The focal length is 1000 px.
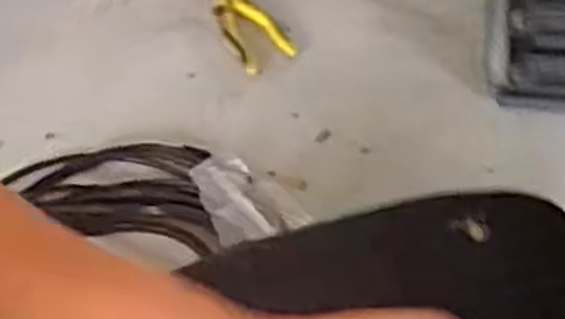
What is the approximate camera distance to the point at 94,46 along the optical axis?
1296mm

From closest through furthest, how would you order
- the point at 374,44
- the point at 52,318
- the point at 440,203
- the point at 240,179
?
the point at 52,318
the point at 440,203
the point at 240,179
the point at 374,44

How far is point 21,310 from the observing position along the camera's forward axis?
1.329 feet

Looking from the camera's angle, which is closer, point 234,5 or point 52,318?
point 52,318

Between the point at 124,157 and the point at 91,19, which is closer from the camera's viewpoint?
the point at 124,157

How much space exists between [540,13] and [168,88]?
456mm

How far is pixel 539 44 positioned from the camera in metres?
1.120

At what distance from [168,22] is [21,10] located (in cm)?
19.5

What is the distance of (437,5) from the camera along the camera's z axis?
1256mm

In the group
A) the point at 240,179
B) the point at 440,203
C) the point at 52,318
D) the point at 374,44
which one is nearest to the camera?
the point at 52,318

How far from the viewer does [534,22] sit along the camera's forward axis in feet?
3.584

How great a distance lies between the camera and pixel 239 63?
4.074 ft

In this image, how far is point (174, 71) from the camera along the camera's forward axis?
124.8 cm

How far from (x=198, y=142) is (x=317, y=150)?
0.143 metres

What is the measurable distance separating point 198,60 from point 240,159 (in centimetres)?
15.7

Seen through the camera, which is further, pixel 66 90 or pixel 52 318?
pixel 66 90

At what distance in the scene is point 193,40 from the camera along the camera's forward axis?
128.0cm

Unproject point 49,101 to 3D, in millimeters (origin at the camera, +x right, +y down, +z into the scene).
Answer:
(-288, -72, 1252)

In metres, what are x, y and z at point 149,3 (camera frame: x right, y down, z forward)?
(-0.176, -0.207, 1.336)

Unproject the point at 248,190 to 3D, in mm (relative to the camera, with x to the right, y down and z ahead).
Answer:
(-39, 36, 1157)

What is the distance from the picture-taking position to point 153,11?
132.8cm

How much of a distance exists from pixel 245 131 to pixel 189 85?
93 millimetres

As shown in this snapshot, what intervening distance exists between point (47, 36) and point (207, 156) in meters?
0.300
